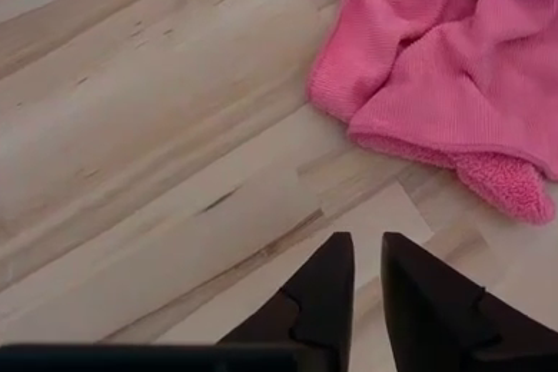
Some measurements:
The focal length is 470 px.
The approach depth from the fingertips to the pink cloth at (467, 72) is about 183 millimetres.
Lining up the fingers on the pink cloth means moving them 73 millimetres right and 21 millimetres up.
